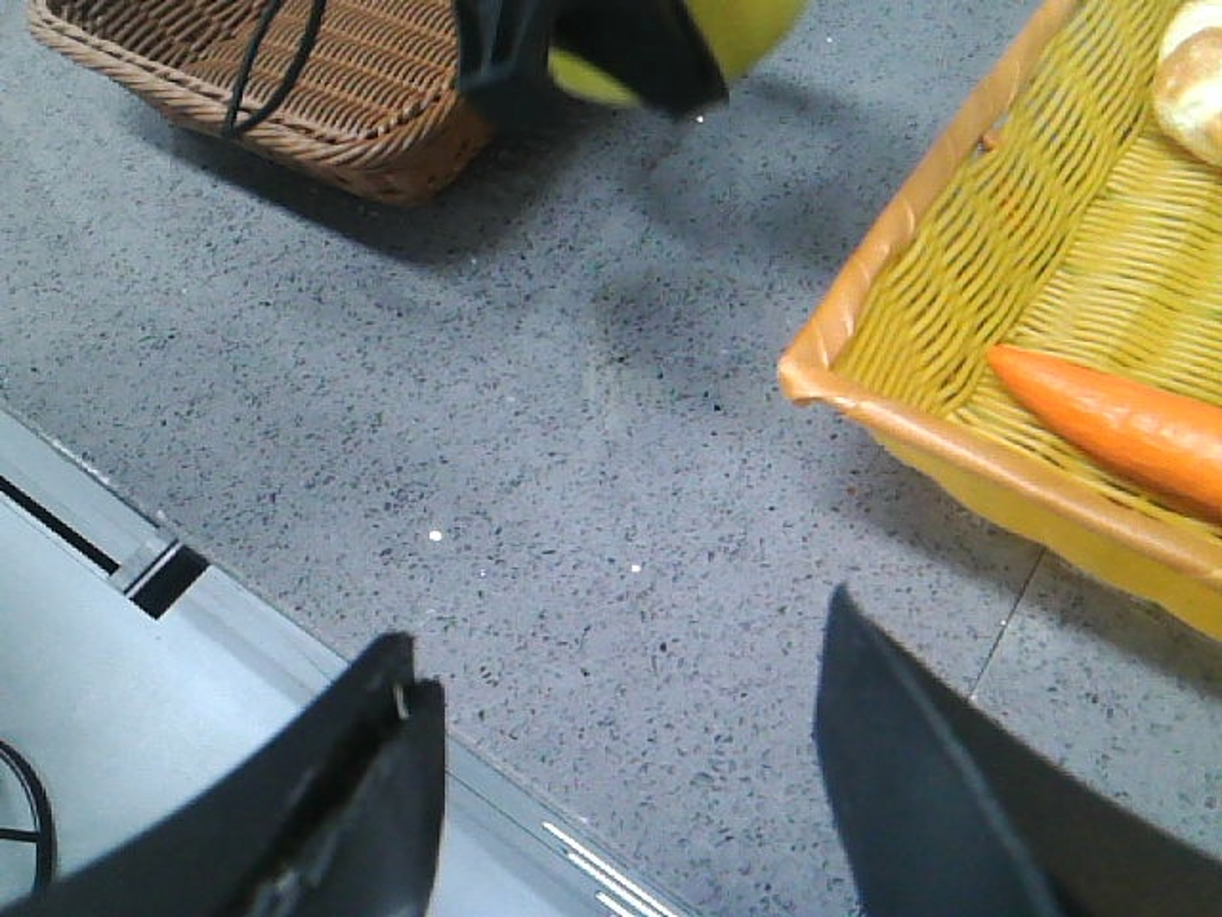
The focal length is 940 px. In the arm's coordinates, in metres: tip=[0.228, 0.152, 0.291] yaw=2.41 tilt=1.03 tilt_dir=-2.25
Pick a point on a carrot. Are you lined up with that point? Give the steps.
Carrot: at (1156, 438)
Spot straight below the gripper: below the image
Gap right in the image: about 0.146 m
Gap up in the image: about 0.123 m
Image right, in the arm's axes = (cos(yaw), sin(yaw)) = (cos(2.41), sin(2.41)) = (-0.744, 0.668)
Image up, in the arm's axes = (-sin(yaw), cos(yaw)) = (-0.668, -0.744)
Move = gap right * image right + gap up * image up = 0.146 * (-0.744, 0.668) + 0.123 * (-0.668, -0.744) = (-0.191, 0.006) m
Target = tip + move = (0.228, 0.152) + (-0.191, 0.006) = (0.037, 0.158) m
Distance to move = sqrt((-0.191)^2 + 0.006^2) = 0.191 m
Lined up (within 0.02 m)? 0.191 >= 0.02, so no
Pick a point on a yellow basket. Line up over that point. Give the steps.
Yellow basket: at (1054, 228)
Spot straight below the gripper: below the image
Gap right in the image: about 0.152 m
Gap up in the image: about 0.233 m
Image right, in the arm's axes = (cos(yaw), sin(yaw)) = (cos(2.41), sin(2.41)) = (-0.744, 0.668)
Image up, in the arm's axes = (-sin(yaw), cos(yaw)) = (-0.668, -0.744)
Move = gap right * image right + gap up * image up = 0.152 * (-0.744, 0.668) + 0.233 * (-0.668, -0.744) = (-0.269, -0.072) m
Target = tip + move = (0.228, 0.152) + (-0.269, -0.072) = (-0.041, 0.080) m
Distance to move = sqrt((-0.269)^2 + (-0.072)^2) = 0.278 m
Lined up before the move (within 0.02 m)? 0.278 >= 0.02, so no
